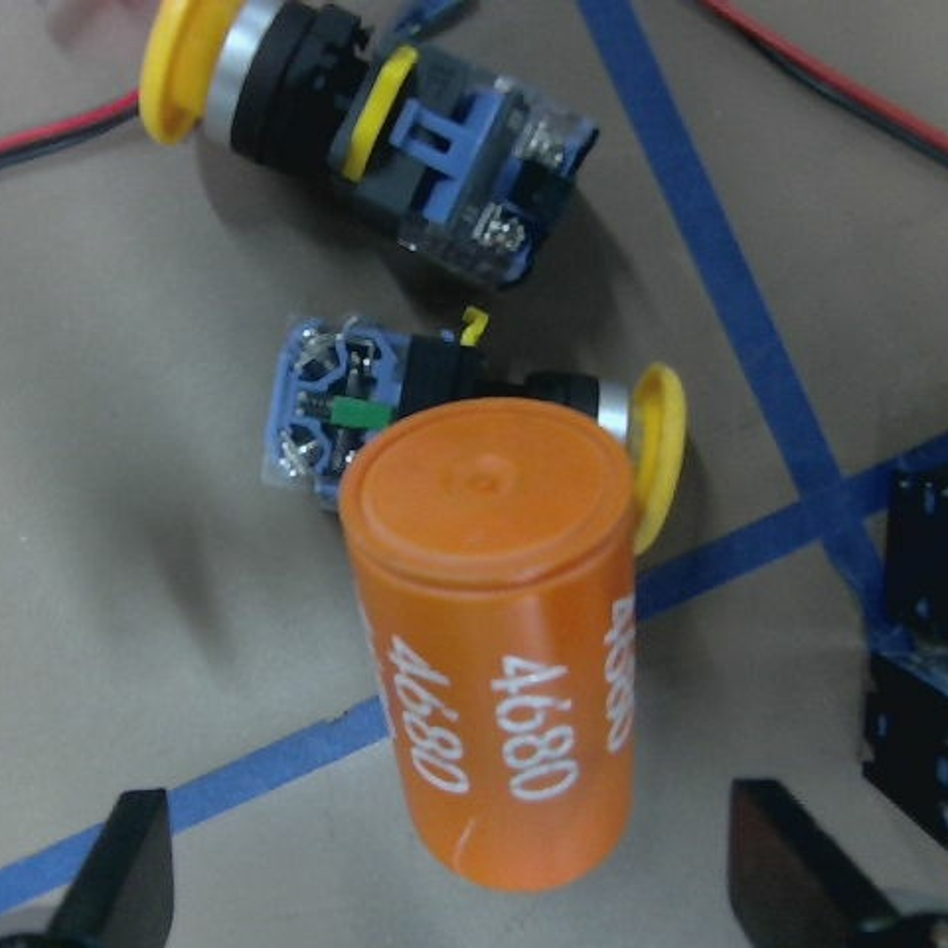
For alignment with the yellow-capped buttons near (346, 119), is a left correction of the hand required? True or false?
true

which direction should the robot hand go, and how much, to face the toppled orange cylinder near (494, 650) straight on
right by 0.6 centimeters, up by 3.5 centimeters

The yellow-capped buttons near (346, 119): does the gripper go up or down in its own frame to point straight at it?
up

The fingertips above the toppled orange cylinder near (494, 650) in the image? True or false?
false

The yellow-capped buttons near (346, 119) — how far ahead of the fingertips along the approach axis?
0.7 centimeters

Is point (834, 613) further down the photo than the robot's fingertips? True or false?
false

